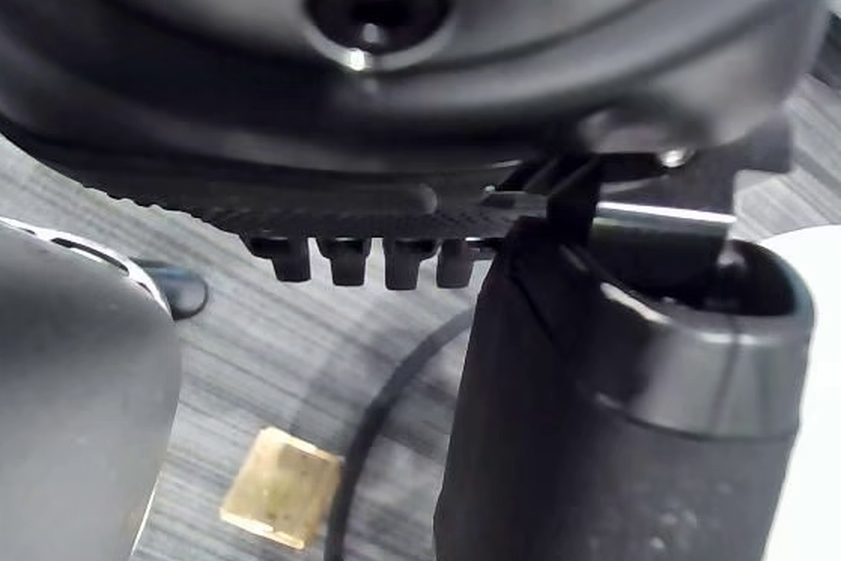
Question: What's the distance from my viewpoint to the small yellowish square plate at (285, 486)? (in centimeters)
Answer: 59.5 centimeters

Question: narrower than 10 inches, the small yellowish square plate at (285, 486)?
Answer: yes

